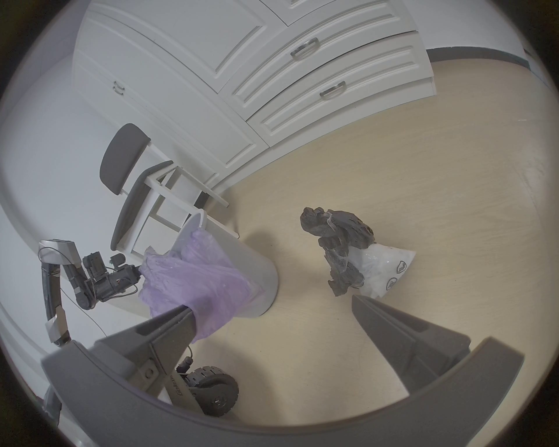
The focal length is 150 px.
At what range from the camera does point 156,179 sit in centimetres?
42.4

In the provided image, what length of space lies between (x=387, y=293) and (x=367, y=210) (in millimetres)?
184

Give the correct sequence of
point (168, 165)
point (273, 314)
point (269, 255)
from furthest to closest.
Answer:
1. point (168, 165)
2. point (269, 255)
3. point (273, 314)

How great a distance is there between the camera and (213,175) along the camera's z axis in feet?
3.342

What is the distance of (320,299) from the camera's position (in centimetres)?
28.8

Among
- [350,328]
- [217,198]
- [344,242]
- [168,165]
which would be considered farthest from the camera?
[217,198]

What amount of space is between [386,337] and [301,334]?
0.277m

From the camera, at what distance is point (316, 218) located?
19.2cm

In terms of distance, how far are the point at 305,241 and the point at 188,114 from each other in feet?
2.793

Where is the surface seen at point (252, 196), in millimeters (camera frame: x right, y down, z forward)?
(-140, -137, 755)

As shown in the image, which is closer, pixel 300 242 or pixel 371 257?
pixel 371 257

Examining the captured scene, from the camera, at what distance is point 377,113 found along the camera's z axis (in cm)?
45.4

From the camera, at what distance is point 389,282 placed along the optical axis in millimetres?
183

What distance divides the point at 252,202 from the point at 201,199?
0.954m

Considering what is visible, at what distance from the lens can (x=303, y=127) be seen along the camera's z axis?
601 millimetres

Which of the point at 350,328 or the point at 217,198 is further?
the point at 217,198

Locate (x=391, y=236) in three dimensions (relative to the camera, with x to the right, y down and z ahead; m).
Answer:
(0.220, 0.025, 0.254)

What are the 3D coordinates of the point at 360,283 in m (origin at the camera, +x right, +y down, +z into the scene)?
(0.117, 0.087, 0.194)

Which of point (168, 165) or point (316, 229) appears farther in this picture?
point (168, 165)

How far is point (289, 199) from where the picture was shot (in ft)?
1.756

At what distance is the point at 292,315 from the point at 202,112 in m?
0.908

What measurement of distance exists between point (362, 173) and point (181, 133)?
0.962 metres

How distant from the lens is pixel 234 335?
0.366 m
